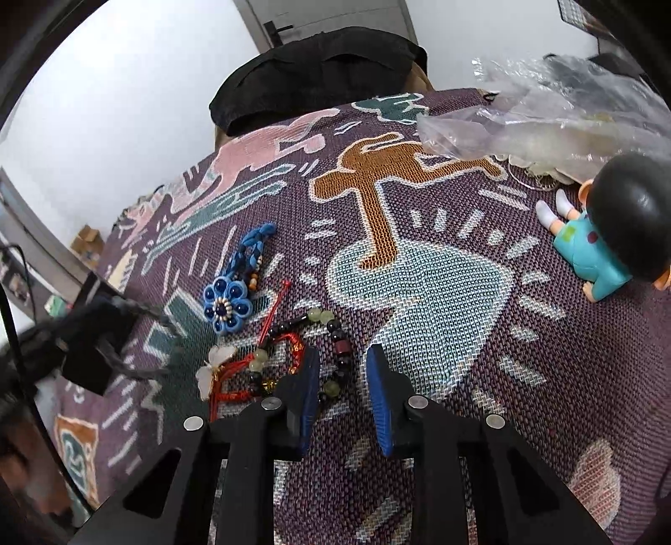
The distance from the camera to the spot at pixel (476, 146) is 14.1 cm.
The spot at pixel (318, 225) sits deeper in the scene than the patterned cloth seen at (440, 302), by 6.6 cm.
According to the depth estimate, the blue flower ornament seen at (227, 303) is 15.8 cm from the camera.
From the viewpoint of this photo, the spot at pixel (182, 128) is 119.7 cm away.
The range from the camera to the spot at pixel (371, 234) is 17.5 cm.
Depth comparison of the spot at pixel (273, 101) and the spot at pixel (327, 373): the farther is the spot at pixel (273, 101).
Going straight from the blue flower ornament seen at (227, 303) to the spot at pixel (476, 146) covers 20.0 cm.
